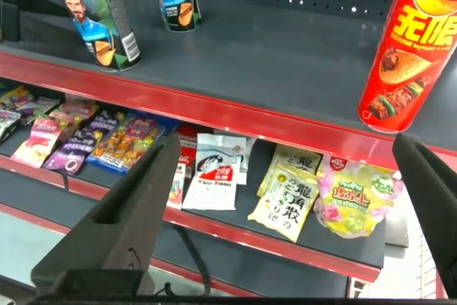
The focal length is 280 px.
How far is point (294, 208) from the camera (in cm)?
70.5
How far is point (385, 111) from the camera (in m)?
0.308
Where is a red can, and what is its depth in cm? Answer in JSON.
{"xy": [427, 24], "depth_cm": 22.9}
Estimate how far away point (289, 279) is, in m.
0.993
